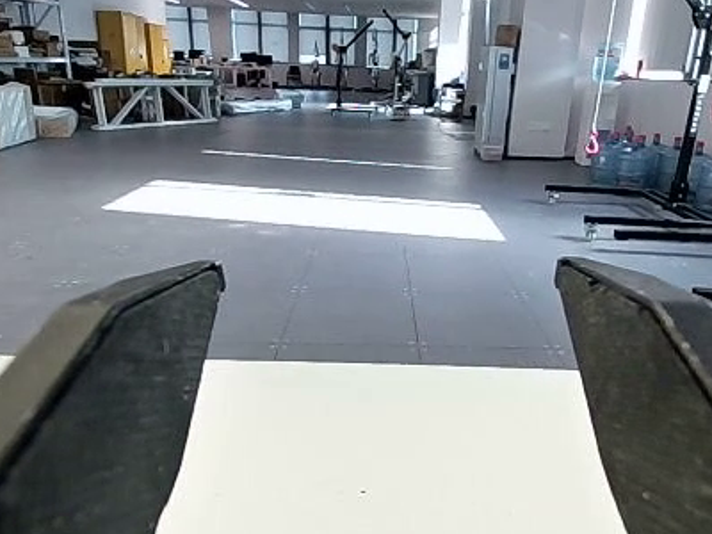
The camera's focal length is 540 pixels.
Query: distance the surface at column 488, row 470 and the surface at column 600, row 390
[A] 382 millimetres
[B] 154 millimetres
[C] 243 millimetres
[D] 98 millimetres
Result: [C]
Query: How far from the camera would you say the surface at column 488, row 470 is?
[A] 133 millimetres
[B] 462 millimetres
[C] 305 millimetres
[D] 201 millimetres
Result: [C]
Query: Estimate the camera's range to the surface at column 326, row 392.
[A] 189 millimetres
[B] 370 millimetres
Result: [B]
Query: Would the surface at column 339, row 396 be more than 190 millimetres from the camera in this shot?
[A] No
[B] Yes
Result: [B]
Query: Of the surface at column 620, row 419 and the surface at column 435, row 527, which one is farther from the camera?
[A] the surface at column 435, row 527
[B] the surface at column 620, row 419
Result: [A]
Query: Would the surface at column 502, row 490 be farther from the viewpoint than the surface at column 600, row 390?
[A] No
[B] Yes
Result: [B]
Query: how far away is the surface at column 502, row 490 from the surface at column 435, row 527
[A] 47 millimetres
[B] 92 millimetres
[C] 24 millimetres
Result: [A]
